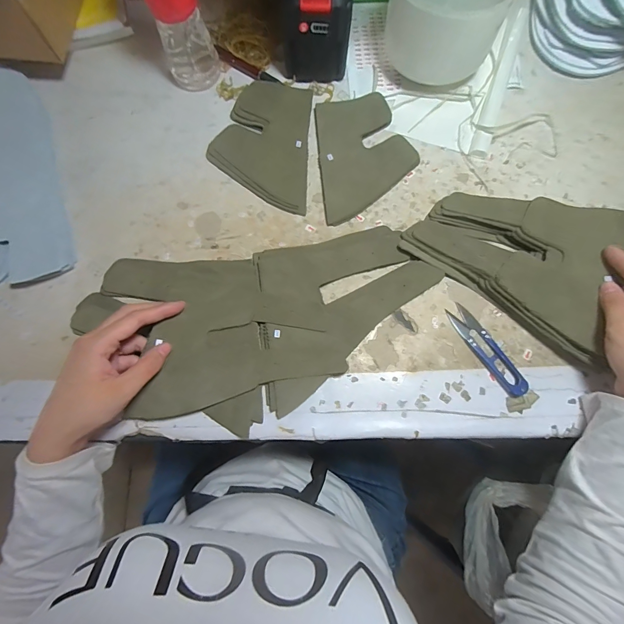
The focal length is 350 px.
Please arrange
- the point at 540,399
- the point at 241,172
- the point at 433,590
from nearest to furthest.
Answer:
the point at 540,399, the point at 241,172, the point at 433,590

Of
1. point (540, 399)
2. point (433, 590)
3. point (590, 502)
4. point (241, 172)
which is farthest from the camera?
point (433, 590)

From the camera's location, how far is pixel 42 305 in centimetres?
37.0

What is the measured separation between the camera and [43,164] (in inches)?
15.77

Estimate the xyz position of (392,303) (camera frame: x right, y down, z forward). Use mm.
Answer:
(82, -9, 358)

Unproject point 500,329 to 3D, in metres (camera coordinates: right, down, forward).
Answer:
(0.191, 0.018, 0.353)

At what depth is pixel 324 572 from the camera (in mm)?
209

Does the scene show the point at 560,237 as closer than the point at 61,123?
Yes

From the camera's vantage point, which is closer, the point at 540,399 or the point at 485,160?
the point at 540,399

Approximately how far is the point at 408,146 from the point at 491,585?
1.595 feet

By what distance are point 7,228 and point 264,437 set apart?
35.3 cm

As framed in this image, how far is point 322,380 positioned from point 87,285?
0.888 feet

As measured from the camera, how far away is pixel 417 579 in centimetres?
95.4

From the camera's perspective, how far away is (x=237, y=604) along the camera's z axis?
0.194 metres

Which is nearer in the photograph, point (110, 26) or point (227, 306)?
point (227, 306)

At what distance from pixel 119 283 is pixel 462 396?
368 millimetres

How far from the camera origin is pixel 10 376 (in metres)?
0.357

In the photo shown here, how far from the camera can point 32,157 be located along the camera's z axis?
1.315 feet

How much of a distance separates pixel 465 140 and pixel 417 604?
3.658 ft

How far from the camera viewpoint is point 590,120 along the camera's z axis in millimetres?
405

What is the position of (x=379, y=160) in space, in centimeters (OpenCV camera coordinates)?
(7.7, -17.2, 39.6)

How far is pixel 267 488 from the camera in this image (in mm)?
375

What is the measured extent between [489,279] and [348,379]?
17.1 centimetres
